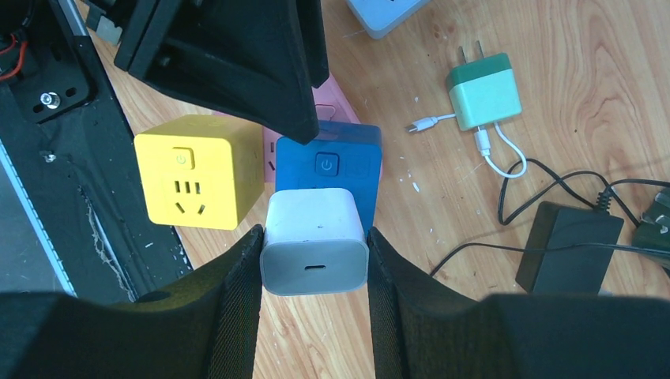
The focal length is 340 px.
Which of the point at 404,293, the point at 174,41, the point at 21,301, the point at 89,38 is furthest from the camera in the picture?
the point at 89,38

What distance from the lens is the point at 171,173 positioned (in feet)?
0.652

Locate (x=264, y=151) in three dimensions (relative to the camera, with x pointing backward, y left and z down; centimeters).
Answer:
(-25.2, 5.0, -2.6)

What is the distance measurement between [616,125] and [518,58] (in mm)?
90

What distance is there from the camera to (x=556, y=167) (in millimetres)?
265

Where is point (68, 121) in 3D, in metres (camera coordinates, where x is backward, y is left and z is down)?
(-0.301, 0.236, -0.059)

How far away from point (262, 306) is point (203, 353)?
248mm

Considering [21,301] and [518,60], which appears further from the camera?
[518,60]

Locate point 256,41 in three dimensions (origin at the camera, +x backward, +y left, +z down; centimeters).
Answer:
(-12.9, 2.9, -5.6)

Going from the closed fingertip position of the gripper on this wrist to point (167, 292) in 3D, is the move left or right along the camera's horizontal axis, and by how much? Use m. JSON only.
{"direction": "left", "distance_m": 0.032}

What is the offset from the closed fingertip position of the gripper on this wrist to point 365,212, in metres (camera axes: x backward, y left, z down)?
(-0.045, -0.025, -0.005)

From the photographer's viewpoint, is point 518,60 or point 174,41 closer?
point 174,41

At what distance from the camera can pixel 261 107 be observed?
15.3 centimetres

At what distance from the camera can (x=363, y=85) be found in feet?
0.895

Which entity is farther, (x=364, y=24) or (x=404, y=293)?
(x=364, y=24)

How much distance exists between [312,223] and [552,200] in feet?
0.737

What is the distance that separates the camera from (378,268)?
0.330ft

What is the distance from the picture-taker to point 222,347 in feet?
0.271

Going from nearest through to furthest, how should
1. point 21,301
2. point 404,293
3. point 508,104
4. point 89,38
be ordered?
point 21,301
point 404,293
point 508,104
point 89,38

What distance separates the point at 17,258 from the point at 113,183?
5.06 inches

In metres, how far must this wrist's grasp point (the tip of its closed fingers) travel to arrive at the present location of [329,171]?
0.048

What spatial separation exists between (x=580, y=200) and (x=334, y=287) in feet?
0.774

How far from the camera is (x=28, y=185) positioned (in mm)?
312

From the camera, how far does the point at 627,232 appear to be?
265mm

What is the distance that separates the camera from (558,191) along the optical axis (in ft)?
0.873

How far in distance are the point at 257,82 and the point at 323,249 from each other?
75 millimetres

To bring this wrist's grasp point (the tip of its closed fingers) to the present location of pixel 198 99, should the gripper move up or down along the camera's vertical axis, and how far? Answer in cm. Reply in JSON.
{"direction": "up", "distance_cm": 5.5}
